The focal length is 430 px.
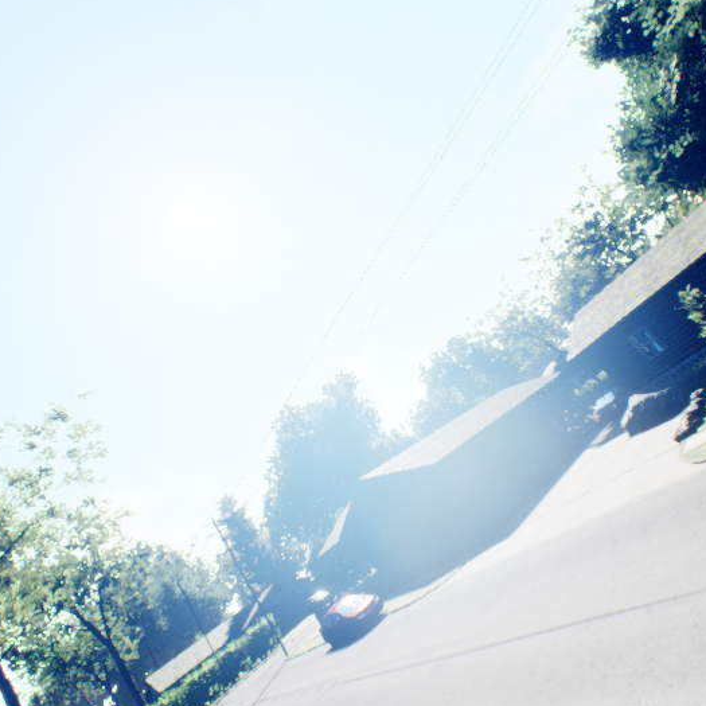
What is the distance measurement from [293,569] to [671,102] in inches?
3057

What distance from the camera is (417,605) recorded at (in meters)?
18.4

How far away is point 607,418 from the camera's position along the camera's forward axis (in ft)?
87.9

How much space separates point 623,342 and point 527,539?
1343cm

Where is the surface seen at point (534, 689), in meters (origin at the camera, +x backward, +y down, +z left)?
(-7.28, 5.81, -3.13)

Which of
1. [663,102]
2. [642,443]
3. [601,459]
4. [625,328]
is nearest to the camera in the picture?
[642,443]

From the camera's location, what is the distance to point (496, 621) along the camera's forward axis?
1099 centimetres

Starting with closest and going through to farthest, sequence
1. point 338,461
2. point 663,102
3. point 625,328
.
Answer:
1. point 625,328
2. point 663,102
3. point 338,461

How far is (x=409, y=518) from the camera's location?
27.2m

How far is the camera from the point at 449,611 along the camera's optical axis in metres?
14.5

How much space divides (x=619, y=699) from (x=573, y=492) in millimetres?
13329

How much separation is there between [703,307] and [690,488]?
269 inches

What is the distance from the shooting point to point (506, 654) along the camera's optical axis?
29.8 feet

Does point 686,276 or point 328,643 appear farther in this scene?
point 328,643

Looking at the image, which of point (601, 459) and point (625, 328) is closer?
point (601, 459)

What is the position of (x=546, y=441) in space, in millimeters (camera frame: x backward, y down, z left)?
(-32356, 6745, -14526)

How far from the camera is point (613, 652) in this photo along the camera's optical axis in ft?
22.1

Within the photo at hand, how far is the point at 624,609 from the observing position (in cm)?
762

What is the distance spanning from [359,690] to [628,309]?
817 inches

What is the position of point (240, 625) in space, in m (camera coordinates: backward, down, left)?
(-56.35, 36.83, 15.20)

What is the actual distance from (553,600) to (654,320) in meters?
18.0

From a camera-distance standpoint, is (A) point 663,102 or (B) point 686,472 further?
(A) point 663,102

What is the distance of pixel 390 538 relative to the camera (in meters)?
28.9
